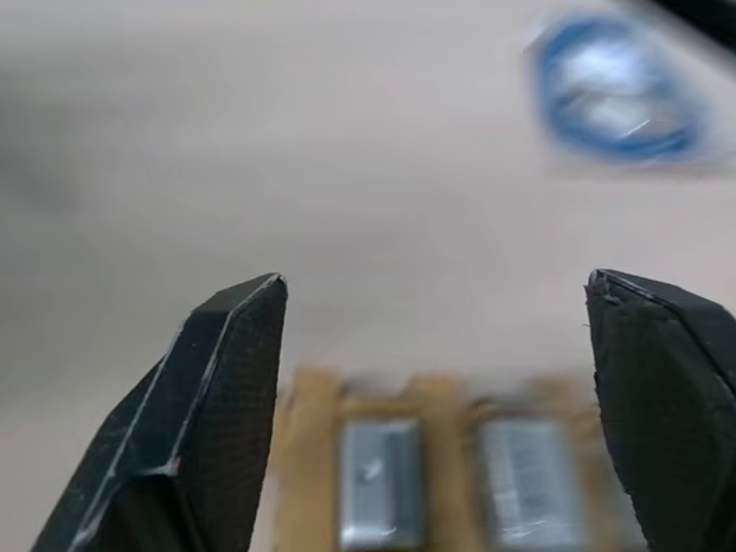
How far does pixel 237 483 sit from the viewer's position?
7.2 centimetres

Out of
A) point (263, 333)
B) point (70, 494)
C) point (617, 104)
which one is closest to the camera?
point (70, 494)

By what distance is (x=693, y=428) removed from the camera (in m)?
0.07

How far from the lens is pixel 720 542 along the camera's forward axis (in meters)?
0.06

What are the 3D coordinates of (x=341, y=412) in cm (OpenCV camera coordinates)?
(-0.9, 4.5, 18.7)

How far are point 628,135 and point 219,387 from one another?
356mm

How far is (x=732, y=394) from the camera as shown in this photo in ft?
0.20

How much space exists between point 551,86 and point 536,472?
0.29m

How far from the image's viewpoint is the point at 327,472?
173 mm

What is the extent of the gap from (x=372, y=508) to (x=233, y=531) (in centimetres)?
10.1

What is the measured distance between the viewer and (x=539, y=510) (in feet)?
0.55

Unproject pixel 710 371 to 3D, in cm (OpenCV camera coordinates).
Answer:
(4.1, 1.2, 6.5)

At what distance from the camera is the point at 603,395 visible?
0.09 metres

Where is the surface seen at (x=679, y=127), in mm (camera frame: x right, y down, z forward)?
(211, -101, 360)

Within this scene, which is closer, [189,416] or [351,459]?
[189,416]

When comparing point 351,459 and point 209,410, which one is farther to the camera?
point 351,459

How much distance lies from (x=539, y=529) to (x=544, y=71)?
32.4 cm

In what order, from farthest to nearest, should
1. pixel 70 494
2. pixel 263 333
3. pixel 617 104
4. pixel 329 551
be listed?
1. pixel 617 104
2. pixel 329 551
3. pixel 263 333
4. pixel 70 494

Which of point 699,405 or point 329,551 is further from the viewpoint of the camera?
point 329,551

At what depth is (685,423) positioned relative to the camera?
0.219 ft

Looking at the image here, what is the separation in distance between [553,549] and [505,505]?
0.058 ft

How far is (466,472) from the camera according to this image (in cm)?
17.7
